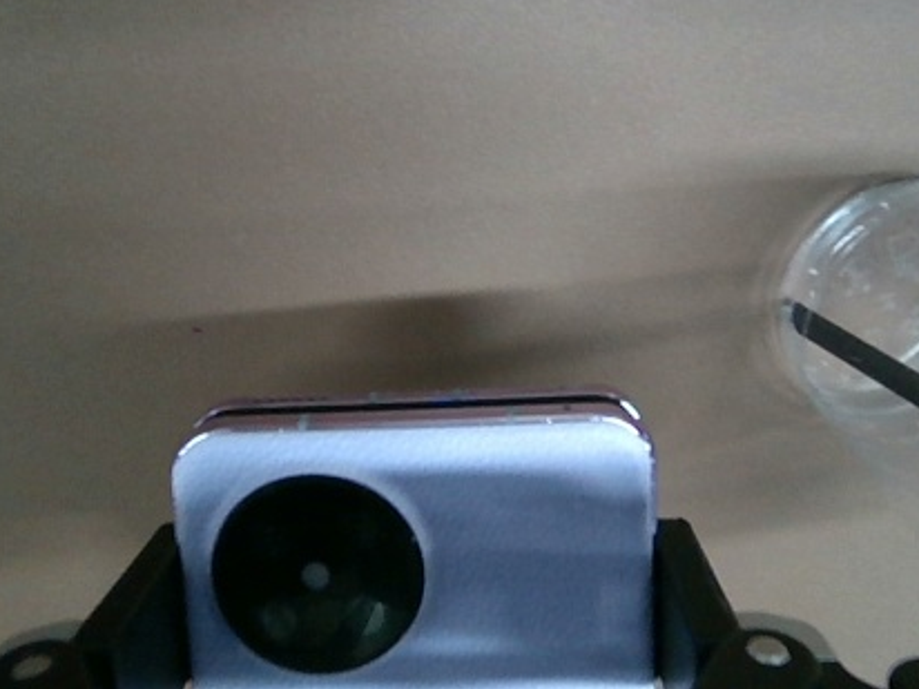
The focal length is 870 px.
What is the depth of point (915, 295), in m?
0.210
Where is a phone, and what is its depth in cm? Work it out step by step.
Pixel: (409, 554)
Edge pixels: (186, 576), (652, 576)
Apparent size = 652 − 186 = 466 px
Physical size ≈ 7.1 cm
Depth = focal length × physical size ÷ apparent size = 870 × 7.1 ÷ 466 = 13.3 cm
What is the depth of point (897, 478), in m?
0.234
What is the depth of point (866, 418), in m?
0.223
